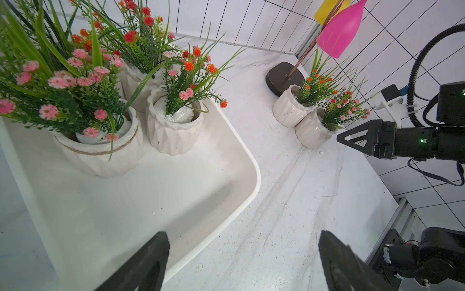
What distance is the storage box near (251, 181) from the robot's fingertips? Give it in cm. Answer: 18.6 centimetres.
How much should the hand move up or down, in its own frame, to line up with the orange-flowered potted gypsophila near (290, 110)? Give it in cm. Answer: 3.3 centimetres down.
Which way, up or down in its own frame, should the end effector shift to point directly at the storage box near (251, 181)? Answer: Down.
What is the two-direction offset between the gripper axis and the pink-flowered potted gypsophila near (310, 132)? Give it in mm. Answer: 193 millimetres right, 85 millimetres down.
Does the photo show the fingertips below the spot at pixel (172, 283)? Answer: No.
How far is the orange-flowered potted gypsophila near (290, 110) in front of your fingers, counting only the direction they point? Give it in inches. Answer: 14.9 inches.
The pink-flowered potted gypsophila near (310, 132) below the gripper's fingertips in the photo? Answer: No.
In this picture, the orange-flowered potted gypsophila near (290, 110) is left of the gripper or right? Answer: Right.
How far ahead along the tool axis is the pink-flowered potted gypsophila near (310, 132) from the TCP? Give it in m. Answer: 0.357 metres.
